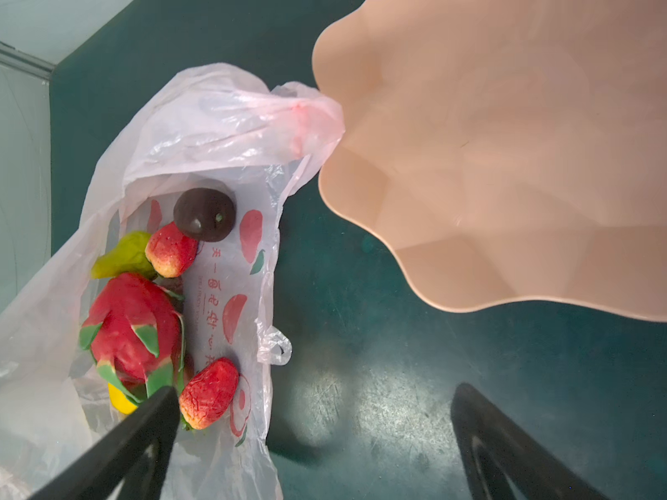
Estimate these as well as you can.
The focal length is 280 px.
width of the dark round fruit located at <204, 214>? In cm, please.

Close to 6.5 cm.

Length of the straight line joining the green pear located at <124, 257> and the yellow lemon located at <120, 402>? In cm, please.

They're about 16.9 cm apart.

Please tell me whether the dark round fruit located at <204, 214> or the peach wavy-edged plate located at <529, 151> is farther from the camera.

The dark round fruit is more distant.

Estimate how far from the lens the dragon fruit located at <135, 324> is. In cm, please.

Approximately 31.2 cm.

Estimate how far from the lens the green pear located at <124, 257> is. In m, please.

Somewhere near 0.360 m.

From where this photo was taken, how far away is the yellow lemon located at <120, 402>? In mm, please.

Around 349 mm.

